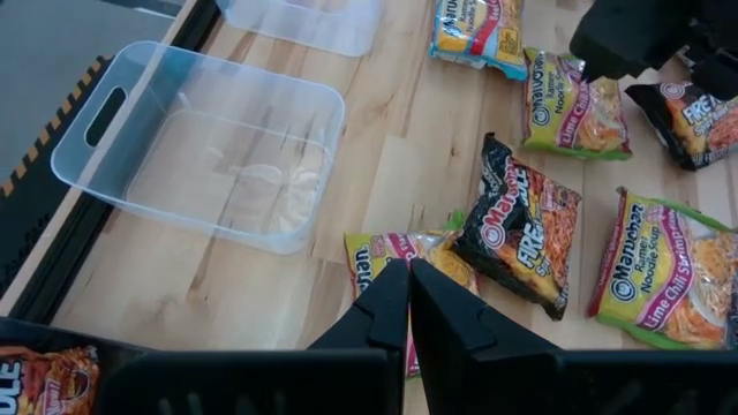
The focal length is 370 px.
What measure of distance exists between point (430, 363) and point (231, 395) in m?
0.05

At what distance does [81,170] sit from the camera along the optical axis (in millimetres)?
297

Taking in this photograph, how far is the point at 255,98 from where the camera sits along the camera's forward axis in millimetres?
406

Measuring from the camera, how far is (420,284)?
3.43 inches

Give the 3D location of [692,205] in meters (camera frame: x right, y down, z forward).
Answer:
(0.354, -0.005, 0.408)

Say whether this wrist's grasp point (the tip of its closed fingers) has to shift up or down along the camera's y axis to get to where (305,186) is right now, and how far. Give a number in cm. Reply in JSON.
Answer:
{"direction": "up", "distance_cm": 4.3}

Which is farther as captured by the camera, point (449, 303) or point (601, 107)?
point (601, 107)

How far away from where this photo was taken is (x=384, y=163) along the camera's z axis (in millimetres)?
392

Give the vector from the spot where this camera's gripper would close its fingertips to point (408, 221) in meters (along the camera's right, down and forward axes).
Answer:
(0.026, -0.008, 0.260)

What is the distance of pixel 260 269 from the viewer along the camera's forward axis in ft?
1.11

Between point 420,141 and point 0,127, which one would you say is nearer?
point 420,141

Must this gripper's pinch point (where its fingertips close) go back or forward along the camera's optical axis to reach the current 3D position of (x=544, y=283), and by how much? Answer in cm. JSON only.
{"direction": "forward", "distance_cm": 20.9}

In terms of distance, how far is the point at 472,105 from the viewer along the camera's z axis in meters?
0.43

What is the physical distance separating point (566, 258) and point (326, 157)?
24.7 centimetres

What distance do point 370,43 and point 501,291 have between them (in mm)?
322

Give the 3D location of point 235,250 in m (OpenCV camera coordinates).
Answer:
(-0.125, 0.037, 0.342)

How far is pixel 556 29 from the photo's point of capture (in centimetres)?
49.2

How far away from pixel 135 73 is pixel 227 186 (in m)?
0.13

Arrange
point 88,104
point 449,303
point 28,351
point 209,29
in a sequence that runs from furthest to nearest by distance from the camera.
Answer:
point 209,29
point 88,104
point 28,351
point 449,303

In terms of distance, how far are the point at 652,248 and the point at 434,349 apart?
1.196ft

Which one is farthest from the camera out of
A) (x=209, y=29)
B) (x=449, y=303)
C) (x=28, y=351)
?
(x=209, y=29)

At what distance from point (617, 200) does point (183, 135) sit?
46.4cm

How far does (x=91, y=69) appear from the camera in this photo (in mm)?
1354

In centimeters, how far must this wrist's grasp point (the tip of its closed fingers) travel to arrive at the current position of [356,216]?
25.8

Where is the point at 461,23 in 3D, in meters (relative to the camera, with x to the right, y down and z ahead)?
(0.105, -0.218, 0.433)

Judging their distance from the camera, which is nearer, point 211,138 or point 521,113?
point 211,138

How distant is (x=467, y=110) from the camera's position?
0.43 meters
